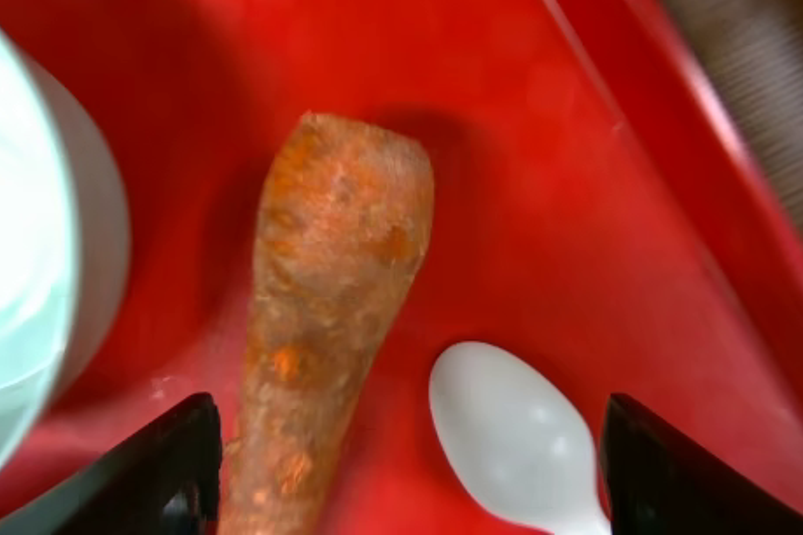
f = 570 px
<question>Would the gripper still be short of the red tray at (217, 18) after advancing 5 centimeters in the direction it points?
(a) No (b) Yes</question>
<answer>(b) Yes</answer>
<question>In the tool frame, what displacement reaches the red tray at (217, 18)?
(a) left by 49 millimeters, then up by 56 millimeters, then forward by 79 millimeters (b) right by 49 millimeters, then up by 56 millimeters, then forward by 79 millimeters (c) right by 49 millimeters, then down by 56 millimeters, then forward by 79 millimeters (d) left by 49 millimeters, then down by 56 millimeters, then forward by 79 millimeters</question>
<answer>(a) left by 49 millimeters, then up by 56 millimeters, then forward by 79 millimeters</answer>
